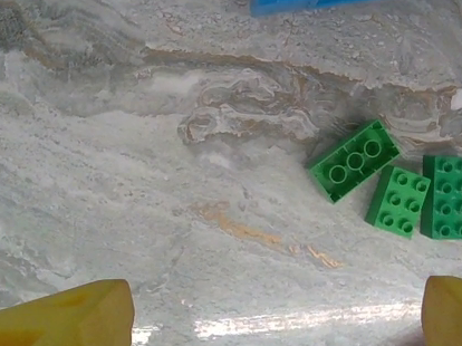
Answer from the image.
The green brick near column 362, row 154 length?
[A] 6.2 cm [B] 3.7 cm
A
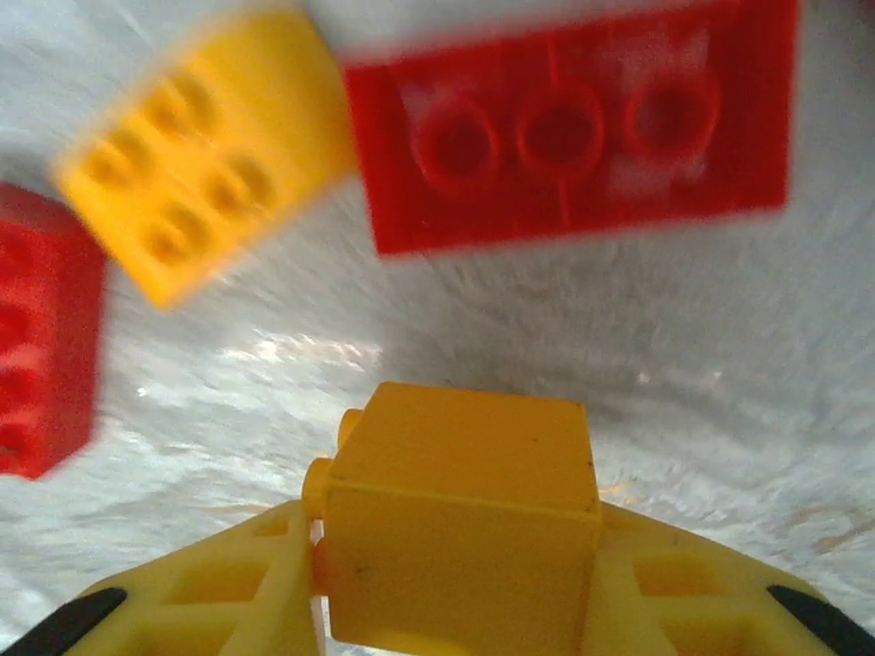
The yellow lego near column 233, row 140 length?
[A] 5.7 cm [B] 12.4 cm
A
